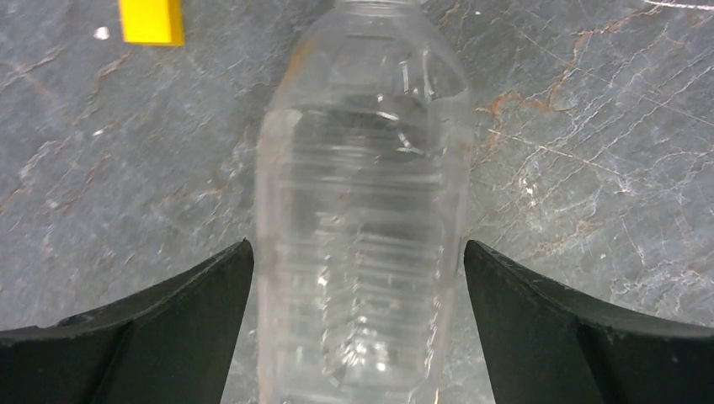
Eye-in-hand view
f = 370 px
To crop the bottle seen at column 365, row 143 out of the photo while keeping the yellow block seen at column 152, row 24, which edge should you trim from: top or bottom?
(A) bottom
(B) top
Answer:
A
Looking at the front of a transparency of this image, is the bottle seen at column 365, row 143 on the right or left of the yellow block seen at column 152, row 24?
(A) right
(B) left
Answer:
A
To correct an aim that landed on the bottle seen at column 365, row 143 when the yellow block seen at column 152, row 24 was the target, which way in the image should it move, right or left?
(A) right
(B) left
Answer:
B
